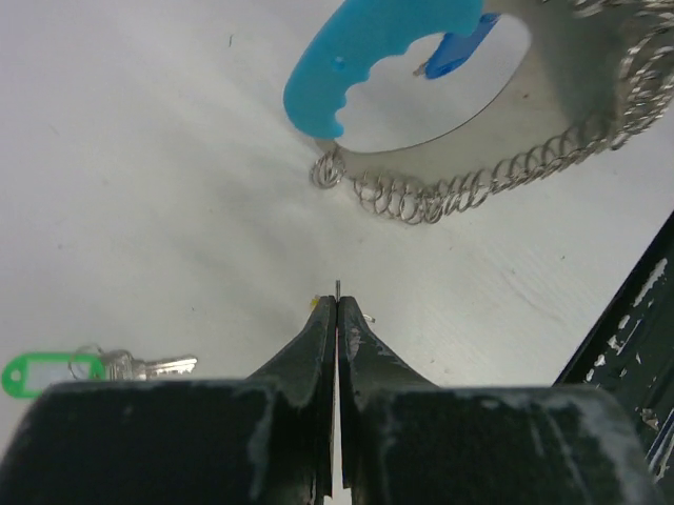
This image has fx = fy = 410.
[INFO] 3D distance between the spot at pixel column 290, row 255 and the spot at pixel column 232, row 66: 12.9 centimeters
[INFO] farther of the spot at pixel column 32, row 400 and the spot at pixel column 232, row 66: The spot at pixel column 232, row 66
[INFO] the spot at pixel column 107, row 94 range from camera: 24.5 centimeters
[INFO] measured depth of the spot at pixel column 290, row 255: 24.4 centimeters
[INFO] lens-to-spot at pixel column 270, row 31 distance: 27.4 centimeters
